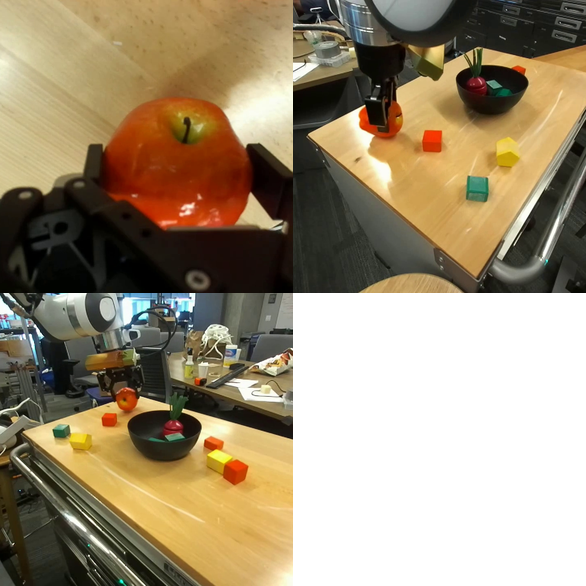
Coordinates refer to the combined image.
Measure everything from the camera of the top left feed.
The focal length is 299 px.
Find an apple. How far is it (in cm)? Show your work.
Location: (186, 182)
Edges: (103, 162), (249, 162)
Size in pixels = 249 − 103 = 146 px
True size ≈ 6.9 cm
Distance from the camera = focal length × true size ÷ size in pixels = 299 × 6.9 ÷ 146 = 14.1 cm
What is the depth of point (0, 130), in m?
0.217
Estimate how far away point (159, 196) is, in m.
0.131
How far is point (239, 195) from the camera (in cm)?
13.7
